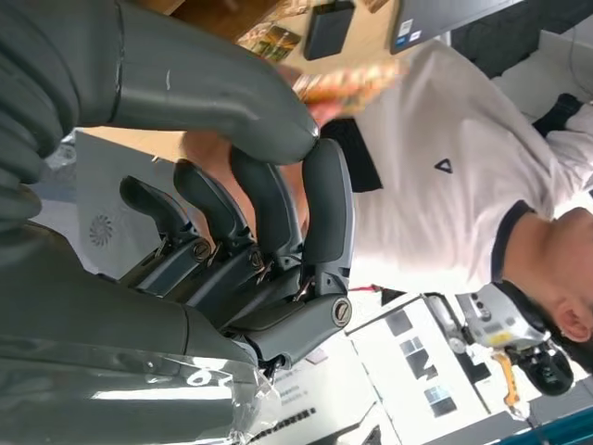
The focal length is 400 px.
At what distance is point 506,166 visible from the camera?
621mm

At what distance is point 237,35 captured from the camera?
23.7 cm

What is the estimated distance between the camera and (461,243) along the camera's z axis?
60.7 centimetres

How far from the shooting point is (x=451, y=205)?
0.609 meters

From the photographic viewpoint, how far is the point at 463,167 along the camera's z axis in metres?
0.612

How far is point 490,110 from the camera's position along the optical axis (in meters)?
0.637
